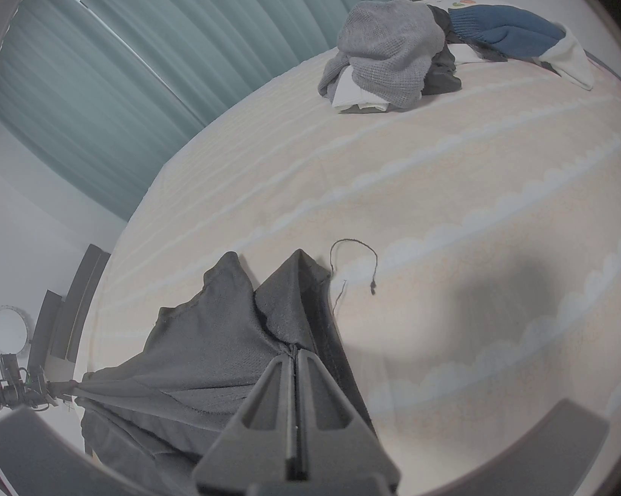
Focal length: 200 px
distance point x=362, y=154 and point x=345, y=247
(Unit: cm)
10.6 centimetres.
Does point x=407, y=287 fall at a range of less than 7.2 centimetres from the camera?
No.
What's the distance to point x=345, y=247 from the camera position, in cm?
14.2 centimetres.
